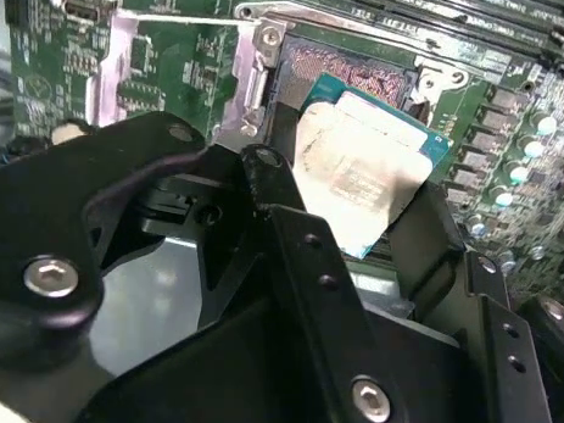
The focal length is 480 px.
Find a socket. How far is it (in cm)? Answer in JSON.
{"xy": [375, 82], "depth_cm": 21.0}
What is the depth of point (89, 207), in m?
0.077
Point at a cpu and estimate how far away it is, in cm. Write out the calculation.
Pixel: (358, 176)
Edges: (296, 133), (409, 204)
Size in the image = sqrt((409 - 296)^2 + (204 - 133)^2) = 133 px
True size: about 4.4 cm
Depth = focal length * true size / size in the image = 480 * 4.4 / 133 = 15.9 cm
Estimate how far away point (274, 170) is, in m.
0.116
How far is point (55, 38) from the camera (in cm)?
20.6
